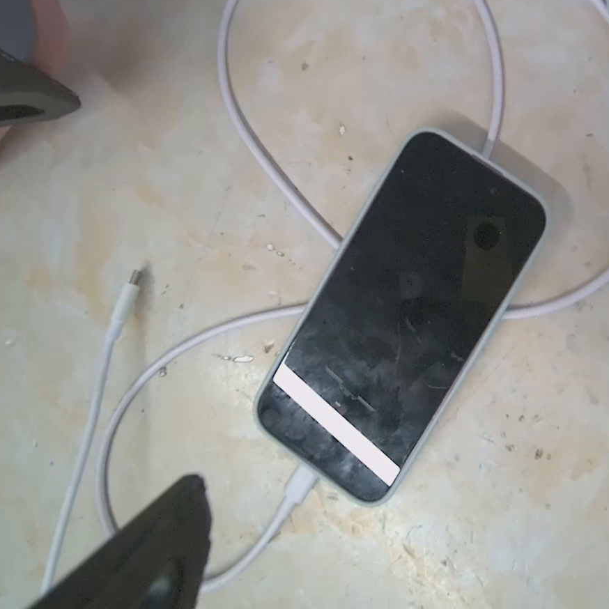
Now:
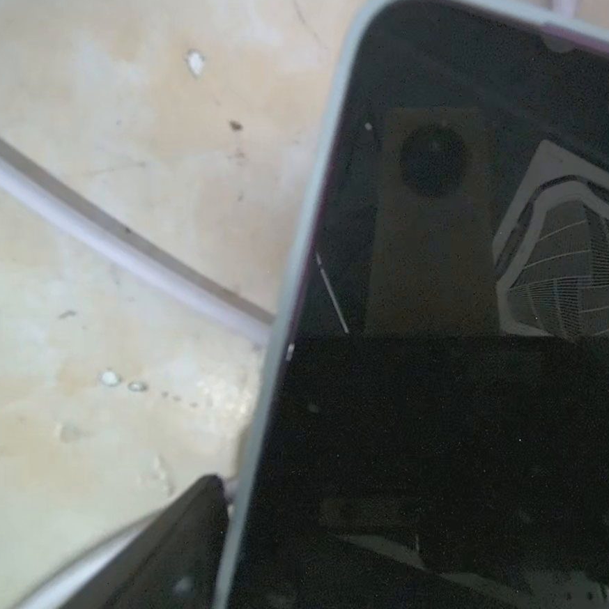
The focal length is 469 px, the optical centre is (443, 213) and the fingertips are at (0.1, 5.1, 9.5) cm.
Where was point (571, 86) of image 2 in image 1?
[477, 178]
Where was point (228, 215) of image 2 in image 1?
[336, 192]
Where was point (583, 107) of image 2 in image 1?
[480, 186]
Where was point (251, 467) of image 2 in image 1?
[315, 296]
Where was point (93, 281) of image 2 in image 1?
[276, 204]
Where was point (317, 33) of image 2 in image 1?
[391, 130]
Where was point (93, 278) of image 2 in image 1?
[277, 203]
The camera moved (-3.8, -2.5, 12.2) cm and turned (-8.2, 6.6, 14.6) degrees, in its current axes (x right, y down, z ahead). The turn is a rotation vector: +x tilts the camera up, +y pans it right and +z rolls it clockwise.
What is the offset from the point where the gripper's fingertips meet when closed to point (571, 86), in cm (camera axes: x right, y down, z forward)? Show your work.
Same point in image 1: (477, 178)
Lens distortion: small
Corrected for the turn = (477, 178) rotated by (8.2, -6.6, -14.6) degrees = (405, 109)
Shift in x = 405 - 571 = -166 px
Pixels from centre = 405 - 443 = -38 px
Depth = (focal length * move right - pixels from centre * move ahead) / shift = (469 * (-3.8) - (-38) * 12.2) / (-166) = (-1782.2 - (-463.6)) / (-166) = -1318.6 / (-166) = 7.9 cm
Right of the camera ~ 2.2 cm
Down from the camera ~ -2.0 cm
Offset = (right, down, depth) - fingertips = (2.2, -2.0, 7.9) - (0.1, 5.1, 9.5) = (2.1, -7.1, -1.6) cm
Would the fingertips close on that exact spot? no
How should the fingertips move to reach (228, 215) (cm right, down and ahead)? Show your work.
Same point in image 1: (336, 192)
Lens distortion: small
Corrected for the turn = (336, 192) rotated by (8.2, -6.6, -14.6) degrees = (265, 159)
Shift in y = 159 - 215 = -56 px
Pixels from centre = 159 - 213 = -54 px
Depth = (focal length * move down - pixels from centre * move ahead) / shift = (469 * (-2.5) - (-54) * 12.2) / (-56) = (-1172.5 - (-658.8)) / (-56) = -513.7 / (-56) = 9.2 cm
Right of the camera = (x - centre x) * depth / focal length = (228 - 443) * 9.2 / 469 = -4.2 cm
Down from the camera = (y - centre y) * depth / focal length = (215 - 213) * 9.2 / 469 = 0.0 cm
Offset = (right, down, depth) - fingertips = (-4.2, 0.0, 9.2) - (0.1, 5.1, 9.5) = (-4.3, -5.1, -0.3) cm
Would the fingertips close on that exact spot? no
